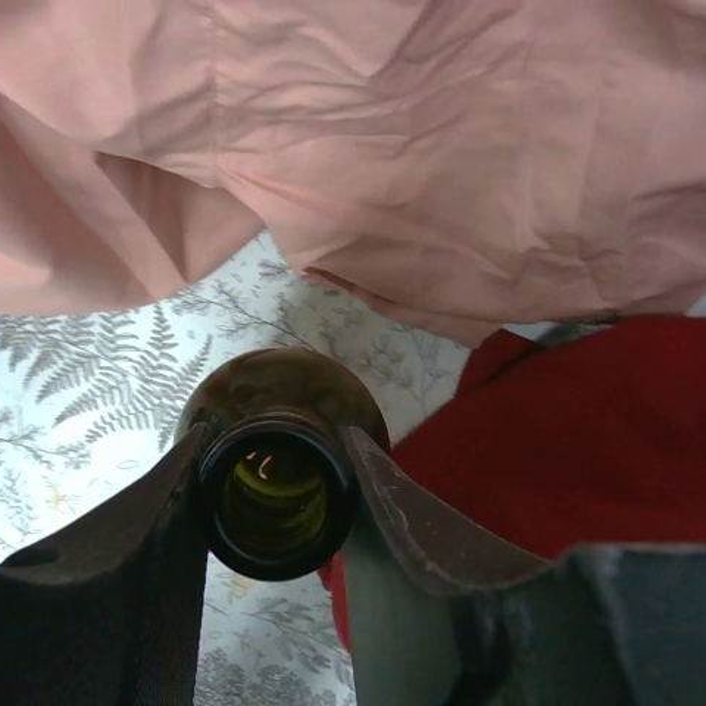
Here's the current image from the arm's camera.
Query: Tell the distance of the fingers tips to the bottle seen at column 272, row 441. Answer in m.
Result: 0.027 metres
